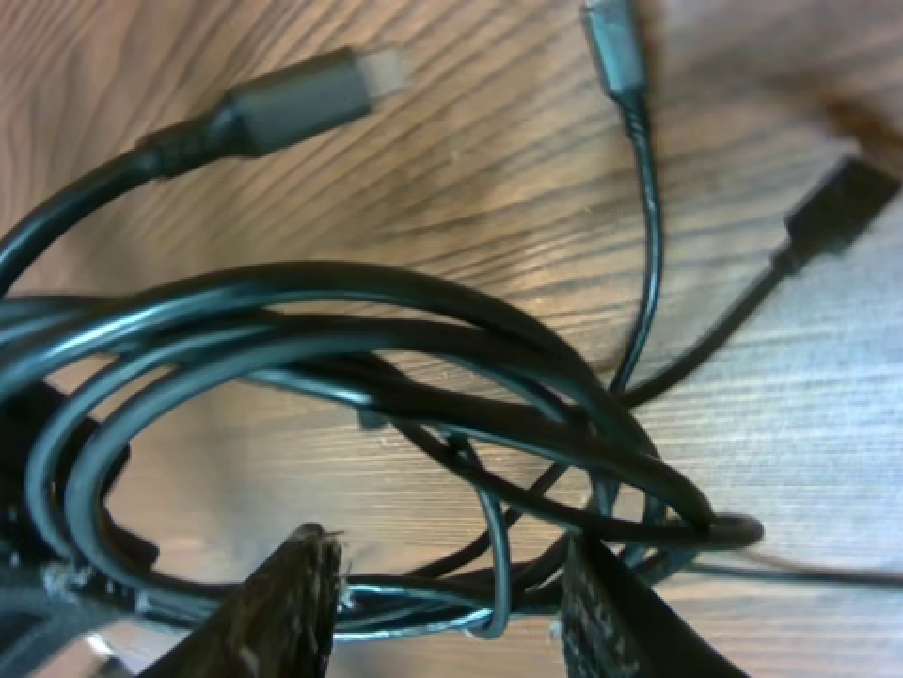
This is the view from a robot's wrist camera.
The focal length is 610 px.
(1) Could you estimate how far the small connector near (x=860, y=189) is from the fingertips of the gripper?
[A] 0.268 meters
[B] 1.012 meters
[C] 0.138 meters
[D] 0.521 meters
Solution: C
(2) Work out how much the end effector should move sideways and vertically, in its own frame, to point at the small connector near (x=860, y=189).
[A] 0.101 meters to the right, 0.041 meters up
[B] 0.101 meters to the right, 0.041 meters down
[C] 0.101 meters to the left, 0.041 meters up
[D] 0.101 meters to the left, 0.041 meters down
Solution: A
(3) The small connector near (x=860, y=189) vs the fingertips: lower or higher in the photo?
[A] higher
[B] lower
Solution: A
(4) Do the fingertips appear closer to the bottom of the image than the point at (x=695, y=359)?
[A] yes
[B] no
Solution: A
